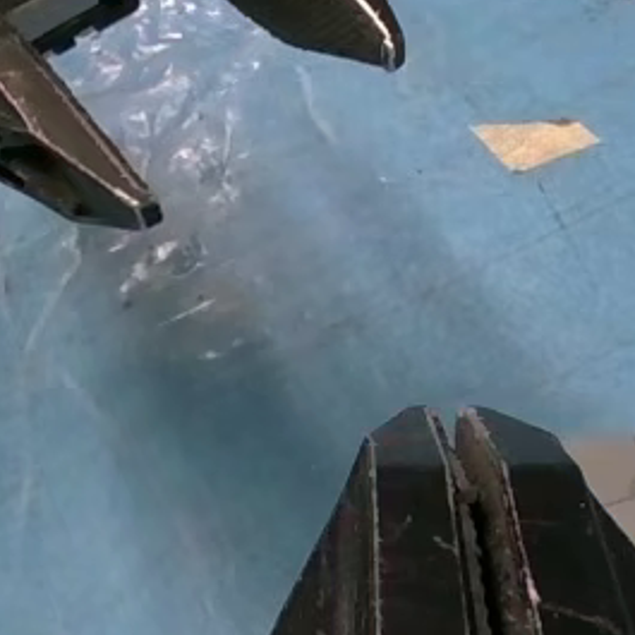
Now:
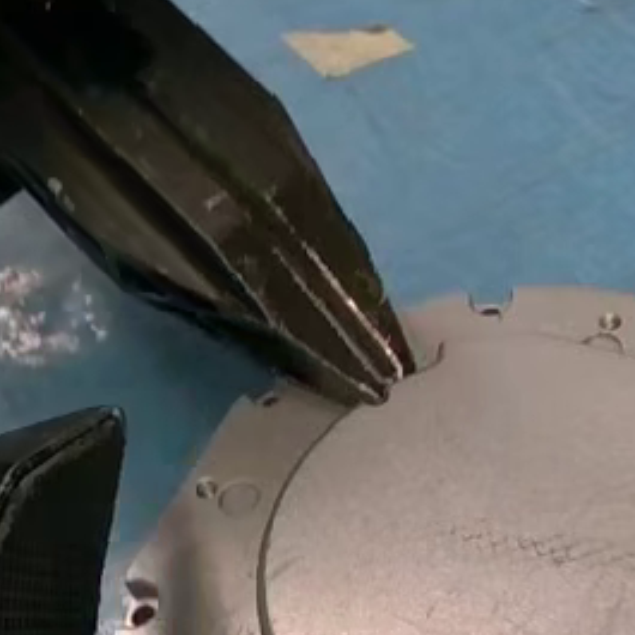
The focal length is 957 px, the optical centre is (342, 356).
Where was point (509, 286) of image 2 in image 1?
out of view
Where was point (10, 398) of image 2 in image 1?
[218, 487]
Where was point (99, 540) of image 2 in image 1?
on the gripper
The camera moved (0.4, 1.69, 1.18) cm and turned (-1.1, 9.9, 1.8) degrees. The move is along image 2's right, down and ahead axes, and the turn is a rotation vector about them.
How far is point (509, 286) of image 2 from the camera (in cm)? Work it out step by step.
In image 1: out of view, so can't triangulate
Depth by eye ≈ 18.3 cm
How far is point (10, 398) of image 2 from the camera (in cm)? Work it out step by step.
In image 1: (218, 487)
Lens distortion: small
Without the rotation = (218, 487) rotated by (1.1, -9.9, -1.8) degrees = (49, 480)
Shift in y = 480 - 398 = 82 px
Pixels from centre = 480 - 356 = 124 px
Depth = (focal length * move down - pixels from centre * move ahead) / shift = (957 * 1.69 - 124 * 1.18) / 82 = (1617.33 - 146.32) / 82 = 1471.01 / 82 = 17.9 cm
